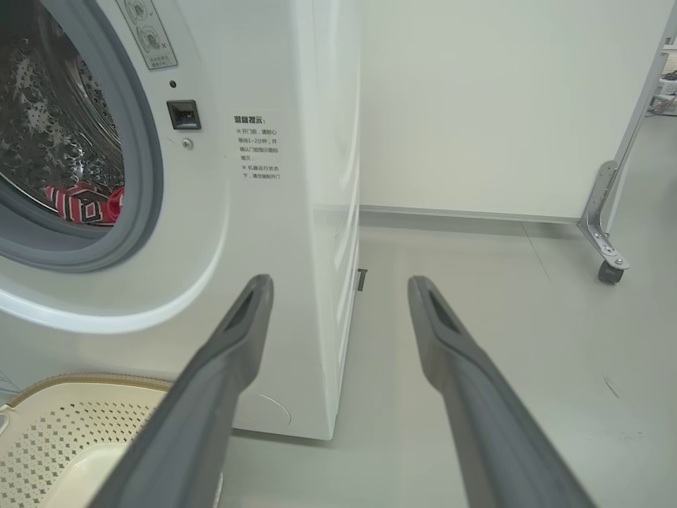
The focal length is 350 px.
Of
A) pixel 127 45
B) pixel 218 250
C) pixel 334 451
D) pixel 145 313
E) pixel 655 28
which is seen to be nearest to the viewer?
pixel 127 45

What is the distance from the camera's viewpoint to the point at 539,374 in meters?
0.591

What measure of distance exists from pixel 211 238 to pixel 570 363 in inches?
24.86

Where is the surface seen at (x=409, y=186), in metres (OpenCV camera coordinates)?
(0.175, -0.170, 0.876)

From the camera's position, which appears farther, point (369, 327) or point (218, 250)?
point (369, 327)

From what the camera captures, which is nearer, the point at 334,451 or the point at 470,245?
the point at 334,451

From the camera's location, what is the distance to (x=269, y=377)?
1.293ft

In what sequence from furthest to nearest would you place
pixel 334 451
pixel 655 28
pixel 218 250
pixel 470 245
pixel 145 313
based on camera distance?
pixel 470 245 > pixel 655 28 > pixel 334 451 > pixel 145 313 > pixel 218 250

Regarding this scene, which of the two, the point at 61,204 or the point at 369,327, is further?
the point at 369,327

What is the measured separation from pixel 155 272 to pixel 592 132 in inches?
34.61

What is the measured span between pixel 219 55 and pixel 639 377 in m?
0.762

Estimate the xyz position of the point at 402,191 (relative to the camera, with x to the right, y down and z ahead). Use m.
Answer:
(0.160, -0.160, 0.888)

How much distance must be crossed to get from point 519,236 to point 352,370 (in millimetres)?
611

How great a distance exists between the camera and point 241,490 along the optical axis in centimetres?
44.8

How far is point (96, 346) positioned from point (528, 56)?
2.873 feet

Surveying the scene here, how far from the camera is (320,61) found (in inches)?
10.25

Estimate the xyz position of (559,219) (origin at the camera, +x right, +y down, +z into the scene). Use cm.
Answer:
(54.9, -8.6, 87.7)

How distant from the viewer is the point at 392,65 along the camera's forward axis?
0.720 meters

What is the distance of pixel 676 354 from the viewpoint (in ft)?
2.015

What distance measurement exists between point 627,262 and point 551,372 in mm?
359

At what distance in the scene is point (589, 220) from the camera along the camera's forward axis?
0.859 meters

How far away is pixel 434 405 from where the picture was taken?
545 millimetres

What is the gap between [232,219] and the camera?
27.4 cm
